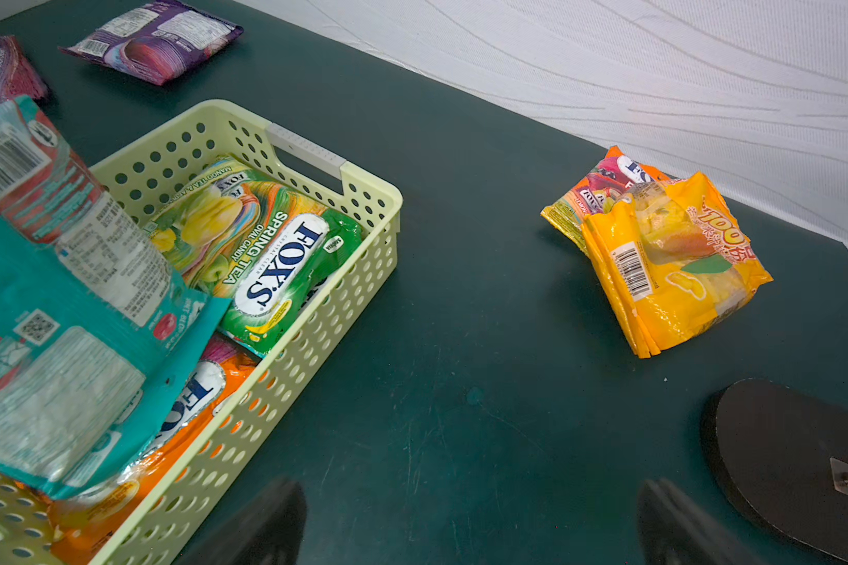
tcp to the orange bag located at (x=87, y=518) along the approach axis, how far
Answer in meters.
0.064 meters
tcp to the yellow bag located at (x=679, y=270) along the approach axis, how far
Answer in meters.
0.241 meters
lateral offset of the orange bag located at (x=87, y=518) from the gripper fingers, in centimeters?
left by 22.1 centimeters
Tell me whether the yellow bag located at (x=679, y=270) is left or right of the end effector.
right
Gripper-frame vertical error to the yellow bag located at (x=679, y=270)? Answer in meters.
down by 0.031 meters
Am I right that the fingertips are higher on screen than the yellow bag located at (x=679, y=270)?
no
